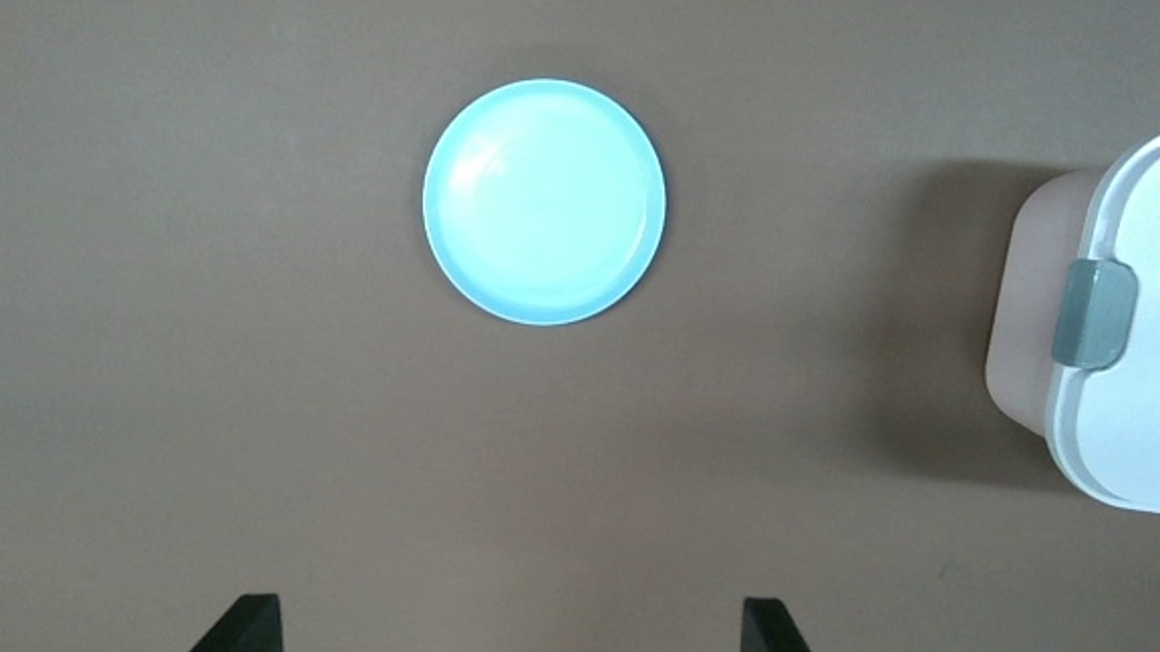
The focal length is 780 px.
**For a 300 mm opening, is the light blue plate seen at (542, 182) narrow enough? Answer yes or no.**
Yes

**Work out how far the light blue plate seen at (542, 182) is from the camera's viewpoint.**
60.6 cm.

